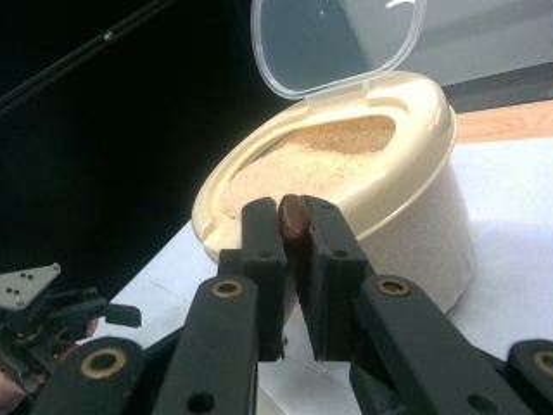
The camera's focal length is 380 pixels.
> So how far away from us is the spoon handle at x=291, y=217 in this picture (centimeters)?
It's 10.1 cm away.
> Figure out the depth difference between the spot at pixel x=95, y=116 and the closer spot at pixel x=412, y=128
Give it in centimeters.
Approximately 89.5 cm.
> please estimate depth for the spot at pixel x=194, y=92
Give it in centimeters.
It's 133.6 cm away.
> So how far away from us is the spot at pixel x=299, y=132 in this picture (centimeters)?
The spot at pixel x=299, y=132 sits about 33.3 cm away.
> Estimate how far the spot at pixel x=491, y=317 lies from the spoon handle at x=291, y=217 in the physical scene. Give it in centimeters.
Roughly 23.5 cm in a straight line.
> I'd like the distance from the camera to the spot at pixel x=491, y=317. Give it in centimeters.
I'd estimate 27.0 cm.
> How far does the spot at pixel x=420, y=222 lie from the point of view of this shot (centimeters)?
Roughly 22.7 cm.
